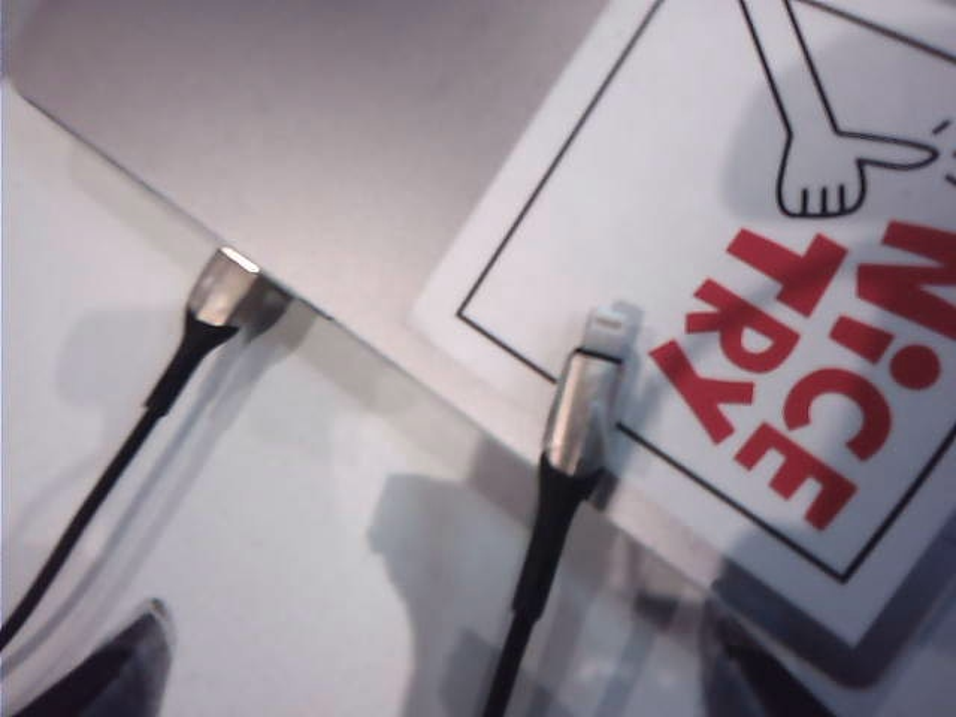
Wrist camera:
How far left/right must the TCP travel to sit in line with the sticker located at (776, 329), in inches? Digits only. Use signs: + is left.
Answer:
-2.1
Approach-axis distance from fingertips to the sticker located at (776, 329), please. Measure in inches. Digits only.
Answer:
1.3
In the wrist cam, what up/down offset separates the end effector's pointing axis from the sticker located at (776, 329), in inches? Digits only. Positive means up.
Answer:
+1.2
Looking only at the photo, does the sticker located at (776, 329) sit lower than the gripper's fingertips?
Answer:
no
